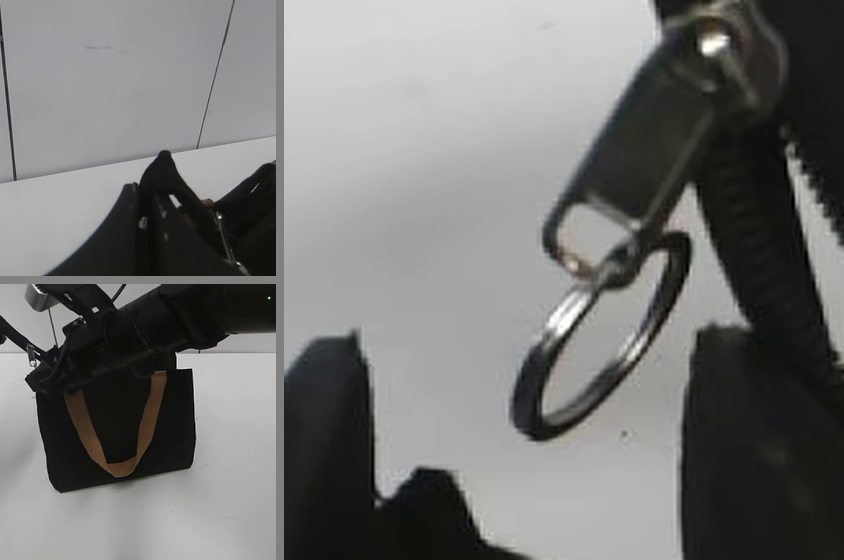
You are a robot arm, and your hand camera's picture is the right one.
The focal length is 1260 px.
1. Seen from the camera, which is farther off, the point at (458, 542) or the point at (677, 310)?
the point at (677, 310)
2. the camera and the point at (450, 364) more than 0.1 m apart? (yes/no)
yes
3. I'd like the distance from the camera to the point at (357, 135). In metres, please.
0.385 m
